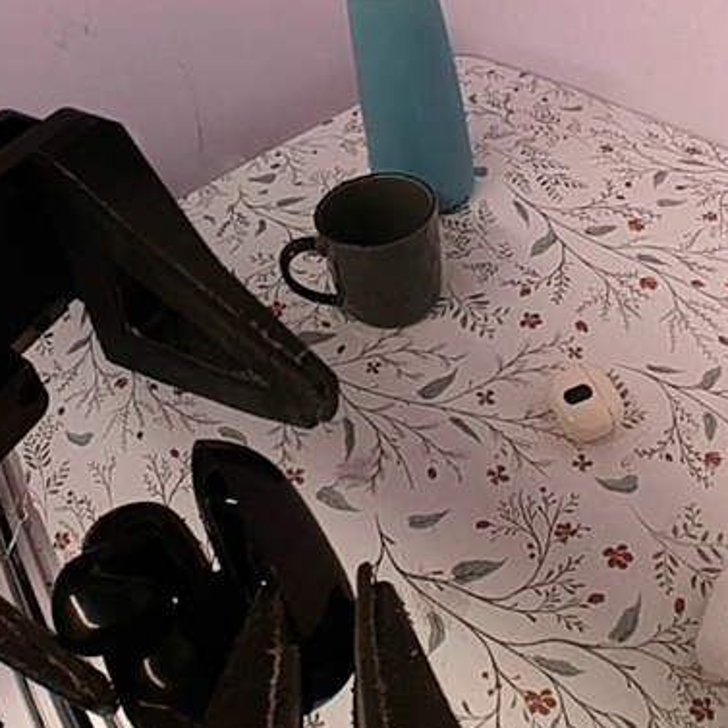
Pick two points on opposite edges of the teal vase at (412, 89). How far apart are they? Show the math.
Real size ≈ 8.1 cm
Edge pixels: (360, 99), (455, 82)
Size in pixels = √((455 − 360)² + (99 − 82)²) = 97 px
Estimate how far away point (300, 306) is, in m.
0.544
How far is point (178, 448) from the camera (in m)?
0.457
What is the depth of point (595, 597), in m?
0.314
